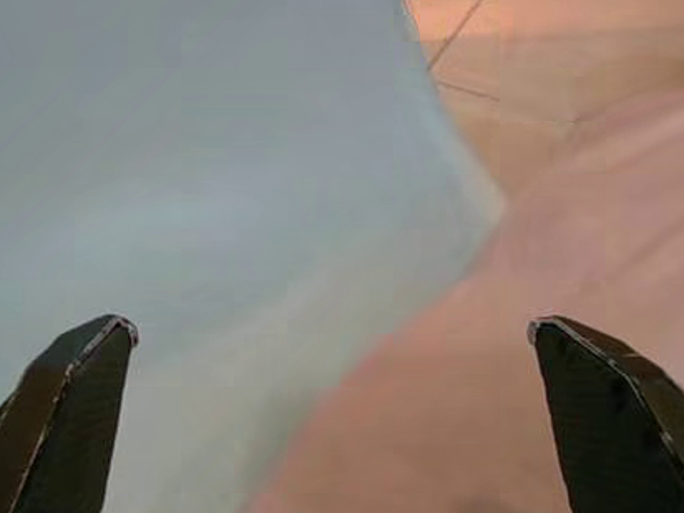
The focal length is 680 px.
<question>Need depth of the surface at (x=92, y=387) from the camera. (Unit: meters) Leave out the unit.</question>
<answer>0.090</answer>
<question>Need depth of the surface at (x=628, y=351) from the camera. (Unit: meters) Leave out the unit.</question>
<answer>0.100</answer>
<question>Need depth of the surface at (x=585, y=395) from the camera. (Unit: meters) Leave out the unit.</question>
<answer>0.100</answer>
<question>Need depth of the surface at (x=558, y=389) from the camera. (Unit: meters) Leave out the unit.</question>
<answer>0.109</answer>
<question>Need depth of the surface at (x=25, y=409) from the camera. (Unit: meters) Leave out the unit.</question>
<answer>0.077</answer>
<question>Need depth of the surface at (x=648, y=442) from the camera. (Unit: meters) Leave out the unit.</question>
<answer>0.082</answer>
